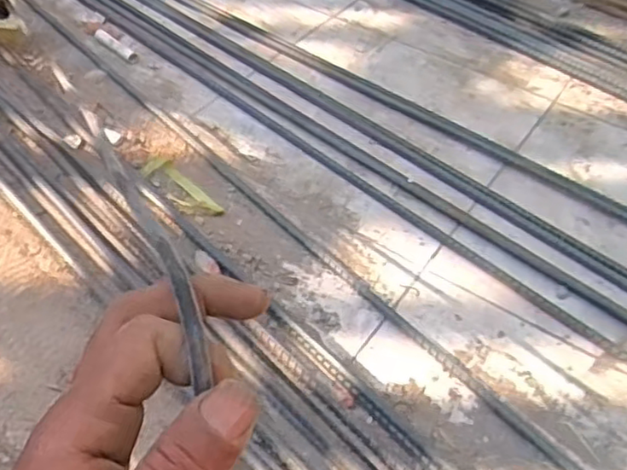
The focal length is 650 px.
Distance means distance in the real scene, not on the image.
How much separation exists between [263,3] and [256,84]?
0.828 feet

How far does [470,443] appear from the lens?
0.597 meters

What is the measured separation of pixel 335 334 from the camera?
679 millimetres

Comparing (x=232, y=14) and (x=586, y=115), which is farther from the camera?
(x=232, y=14)

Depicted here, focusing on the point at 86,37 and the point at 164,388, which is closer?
the point at 164,388

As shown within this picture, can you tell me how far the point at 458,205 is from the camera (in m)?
0.807

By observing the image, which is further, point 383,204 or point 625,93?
point 625,93

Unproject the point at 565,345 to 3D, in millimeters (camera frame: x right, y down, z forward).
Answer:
(263, 116, 674)

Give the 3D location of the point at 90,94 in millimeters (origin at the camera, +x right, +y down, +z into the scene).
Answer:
(-317, -201, 947)

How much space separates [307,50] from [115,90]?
0.304 meters

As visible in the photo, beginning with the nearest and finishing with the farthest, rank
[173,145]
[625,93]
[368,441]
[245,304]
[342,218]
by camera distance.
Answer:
[245,304] < [368,441] < [342,218] < [173,145] < [625,93]

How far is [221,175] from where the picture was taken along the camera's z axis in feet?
2.758

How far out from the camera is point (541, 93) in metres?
0.985

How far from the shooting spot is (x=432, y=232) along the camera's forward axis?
2.559 ft

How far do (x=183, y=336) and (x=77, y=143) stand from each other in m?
0.725

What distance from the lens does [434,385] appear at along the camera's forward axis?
641 millimetres

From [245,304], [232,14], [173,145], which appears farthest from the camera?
[232,14]

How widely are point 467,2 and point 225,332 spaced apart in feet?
2.665

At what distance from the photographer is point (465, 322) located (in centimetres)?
69.2

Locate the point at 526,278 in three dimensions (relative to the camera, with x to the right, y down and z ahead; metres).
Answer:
(0.241, 0.049, 0.730)

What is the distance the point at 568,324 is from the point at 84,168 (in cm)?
59.2

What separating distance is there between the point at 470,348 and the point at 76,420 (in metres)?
0.529

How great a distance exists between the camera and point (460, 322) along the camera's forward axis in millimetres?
691
